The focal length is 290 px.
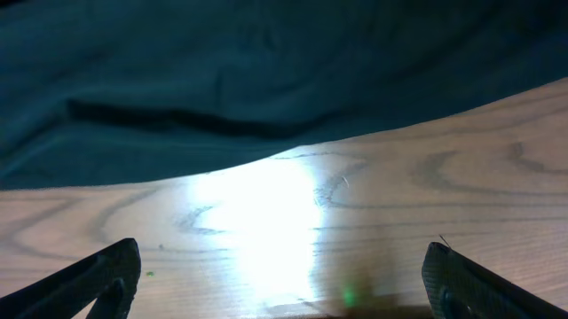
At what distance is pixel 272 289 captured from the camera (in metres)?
0.32

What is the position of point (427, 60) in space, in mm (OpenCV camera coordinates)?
(114, -77, 224)

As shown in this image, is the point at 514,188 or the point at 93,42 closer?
the point at 93,42

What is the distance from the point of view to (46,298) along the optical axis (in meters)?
0.06

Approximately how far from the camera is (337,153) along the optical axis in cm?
25.7

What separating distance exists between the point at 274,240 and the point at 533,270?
277 mm

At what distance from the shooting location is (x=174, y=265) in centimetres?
30.8

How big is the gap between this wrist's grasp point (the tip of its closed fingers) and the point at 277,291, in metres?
0.25

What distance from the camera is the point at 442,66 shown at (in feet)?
0.74

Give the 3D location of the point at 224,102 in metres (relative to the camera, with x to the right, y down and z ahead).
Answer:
(-0.047, -0.046, 0.238)

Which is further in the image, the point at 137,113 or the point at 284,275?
the point at 284,275

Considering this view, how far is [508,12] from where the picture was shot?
21.0cm

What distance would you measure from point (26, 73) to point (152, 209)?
0.15 meters

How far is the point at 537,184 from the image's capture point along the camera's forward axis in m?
0.27

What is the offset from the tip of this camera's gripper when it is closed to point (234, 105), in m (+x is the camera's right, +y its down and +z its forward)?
(-0.038, -0.078, 0.144)

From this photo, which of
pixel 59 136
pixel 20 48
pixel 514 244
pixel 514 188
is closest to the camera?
pixel 20 48

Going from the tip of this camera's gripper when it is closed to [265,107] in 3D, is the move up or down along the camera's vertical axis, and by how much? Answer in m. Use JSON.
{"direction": "up", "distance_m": 0.077}

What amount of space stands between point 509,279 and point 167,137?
1.249ft

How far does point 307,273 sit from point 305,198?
0.303 feet

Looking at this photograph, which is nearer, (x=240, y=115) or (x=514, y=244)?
(x=240, y=115)

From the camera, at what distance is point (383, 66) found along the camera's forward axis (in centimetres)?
22.7

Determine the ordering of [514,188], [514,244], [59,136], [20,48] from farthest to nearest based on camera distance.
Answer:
1. [514,244]
2. [514,188]
3. [59,136]
4. [20,48]

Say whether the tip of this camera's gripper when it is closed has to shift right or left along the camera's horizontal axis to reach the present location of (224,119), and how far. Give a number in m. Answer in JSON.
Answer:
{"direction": "left", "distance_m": 0.048}

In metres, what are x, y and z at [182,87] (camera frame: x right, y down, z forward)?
(-0.080, -0.057, 0.233)

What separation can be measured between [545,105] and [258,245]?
28.4 cm

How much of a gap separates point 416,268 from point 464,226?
0.215ft

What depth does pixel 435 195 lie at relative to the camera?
271mm
